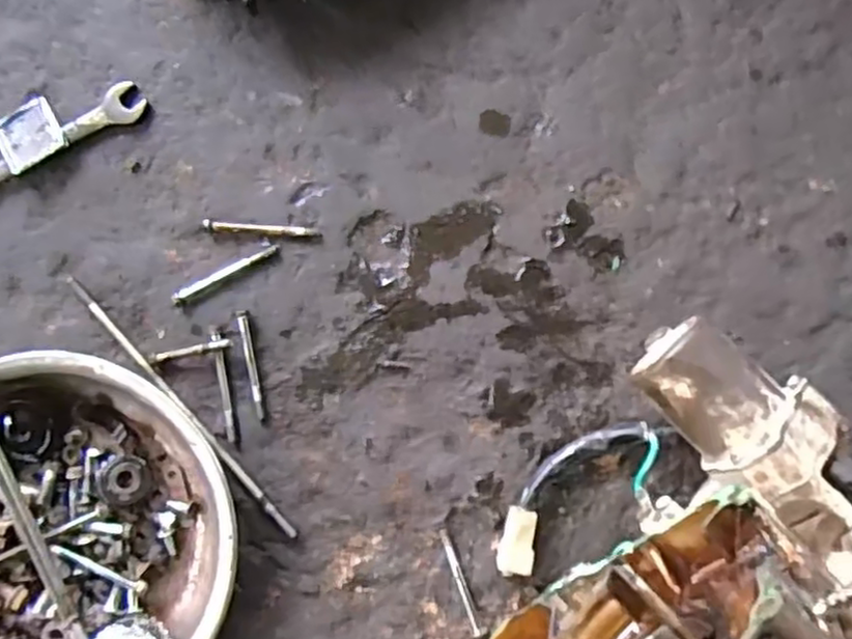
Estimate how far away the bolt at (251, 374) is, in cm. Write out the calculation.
Edges: (241, 311), (264, 424)
True size ≈ 6.8 cm
Size in pixels = √((264 − 241)² + (424 − 311)²) = 115 px
Focal length ≈ 730 px
Depth = focal length × true size / size in pixels = 730 × 6.8 / 115 = 43.2 cm
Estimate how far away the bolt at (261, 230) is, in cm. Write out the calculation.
Edges: (202, 225), (320, 234)
True size ≈ 7.1 cm
Size in pixels = √((320 − 202)² + (234 − 225)²) = 118 px
Depth = focal length × true size / size in pixels = 730 × 7.1 / 118 = 43.9 cm
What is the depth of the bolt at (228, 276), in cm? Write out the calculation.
Edges: (172, 302), (279, 246)
True size ≈ 7.3 cm
Size in pixels = √((279 − 172)² + (302 − 246)²) = 121 px
Depth = focal length × true size / size in pixels = 730 × 7.3 / 121 = 44.0 cm
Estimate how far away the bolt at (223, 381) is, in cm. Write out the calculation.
Edges: (217, 330), (233, 445)
True size ≈ 6.9 cm
Size in pixels = √((233 − 217)² + (445 − 330)²) = 116 px
Depth = focal length × true size / size in pixels = 730 × 6.9 / 116 = 43.4 cm
